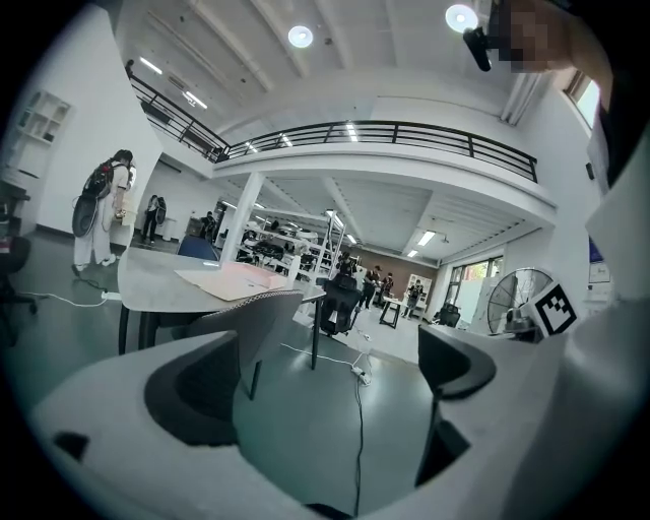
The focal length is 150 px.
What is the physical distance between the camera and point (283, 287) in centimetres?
91.3

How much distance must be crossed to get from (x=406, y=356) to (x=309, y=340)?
1.88 metres

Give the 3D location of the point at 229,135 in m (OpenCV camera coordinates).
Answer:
(-4.278, -5.167, 4.787)

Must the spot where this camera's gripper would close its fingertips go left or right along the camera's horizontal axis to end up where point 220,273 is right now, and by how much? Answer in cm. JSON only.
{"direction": "left", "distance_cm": 58.0}

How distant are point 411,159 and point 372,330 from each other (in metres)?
3.44

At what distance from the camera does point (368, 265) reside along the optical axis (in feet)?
17.30

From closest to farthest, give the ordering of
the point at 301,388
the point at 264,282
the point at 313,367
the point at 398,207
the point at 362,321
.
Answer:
the point at 264,282 → the point at 301,388 → the point at 313,367 → the point at 398,207 → the point at 362,321

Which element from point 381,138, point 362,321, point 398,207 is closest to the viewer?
point 381,138

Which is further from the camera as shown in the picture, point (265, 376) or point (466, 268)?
point (466, 268)

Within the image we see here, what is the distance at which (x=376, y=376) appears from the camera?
1.26 meters

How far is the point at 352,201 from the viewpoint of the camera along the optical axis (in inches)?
146.10

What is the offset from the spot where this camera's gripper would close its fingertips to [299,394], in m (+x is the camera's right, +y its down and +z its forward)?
(-0.223, 0.913, 0.739)

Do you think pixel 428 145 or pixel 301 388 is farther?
pixel 428 145

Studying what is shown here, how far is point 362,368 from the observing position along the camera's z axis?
4.483 ft

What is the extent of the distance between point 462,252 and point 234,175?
697.0cm

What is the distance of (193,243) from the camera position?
115.1 centimetres

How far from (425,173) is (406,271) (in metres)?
3.74

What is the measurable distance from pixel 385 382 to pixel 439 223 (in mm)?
3424

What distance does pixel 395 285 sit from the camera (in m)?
4.84

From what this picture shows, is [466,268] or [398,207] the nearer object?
[398,207]

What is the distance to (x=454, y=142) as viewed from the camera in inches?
68.67

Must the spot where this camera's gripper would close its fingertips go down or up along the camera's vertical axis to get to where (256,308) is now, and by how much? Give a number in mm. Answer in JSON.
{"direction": "down", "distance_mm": 92}

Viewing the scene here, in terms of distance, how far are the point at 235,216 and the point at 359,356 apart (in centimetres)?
330.5

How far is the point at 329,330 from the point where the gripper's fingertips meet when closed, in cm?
203.1

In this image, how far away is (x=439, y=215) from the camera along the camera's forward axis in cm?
279.0

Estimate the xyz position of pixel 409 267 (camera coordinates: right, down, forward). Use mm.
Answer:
(2669, 358, 4774)

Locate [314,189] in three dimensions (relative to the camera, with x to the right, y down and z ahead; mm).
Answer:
(-389, -1705, 3665)
